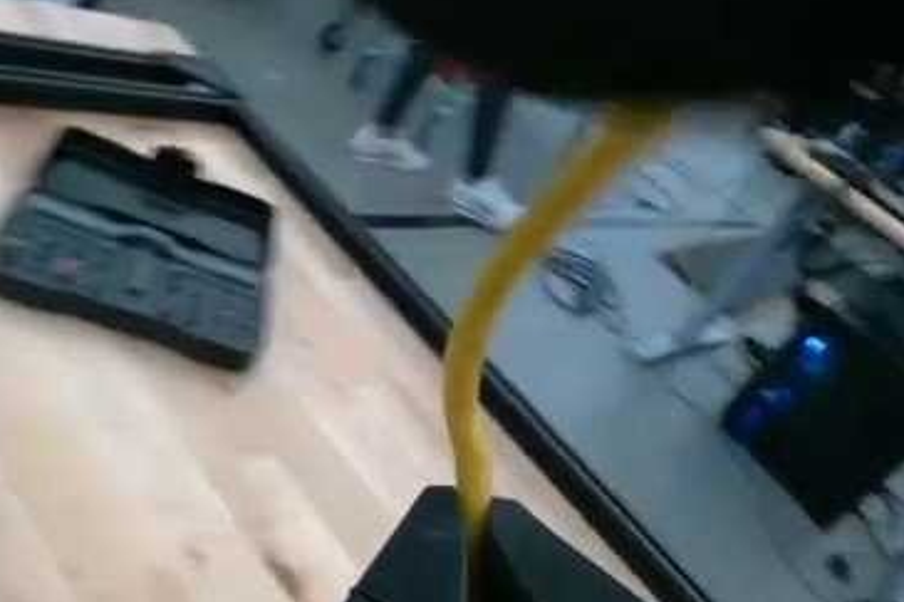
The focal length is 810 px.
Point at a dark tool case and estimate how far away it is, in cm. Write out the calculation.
Position in the image: (132, 246)
Edges: (18, 200), (266, 279)
Apparent size = √((266 − 18)² + (279 − 200)²) = 260 px
Real size ≈ 15.1 cm
Distance from the camera = focal length × real size / apparent size = 810 × 15.1 / 260 = 47.0 cm
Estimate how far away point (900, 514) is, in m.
2.499
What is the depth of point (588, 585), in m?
0.078
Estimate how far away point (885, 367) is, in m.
2.167
